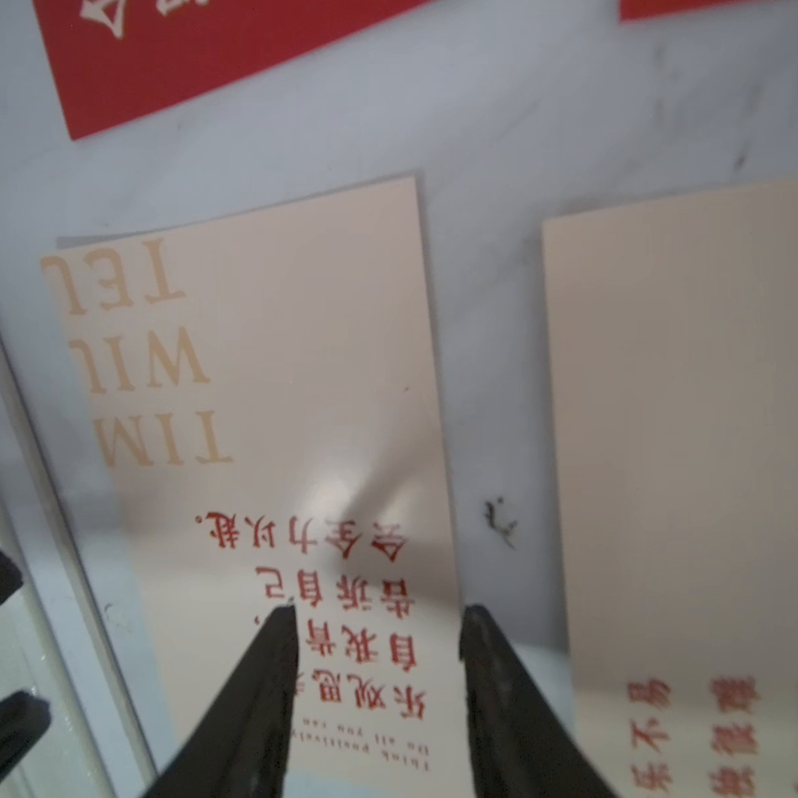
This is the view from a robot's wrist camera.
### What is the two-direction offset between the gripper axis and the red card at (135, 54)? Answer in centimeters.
Left by 5.2 centimeters, up by 10.4 centimeters.

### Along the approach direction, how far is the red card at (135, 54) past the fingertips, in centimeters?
5.1 centimeters.

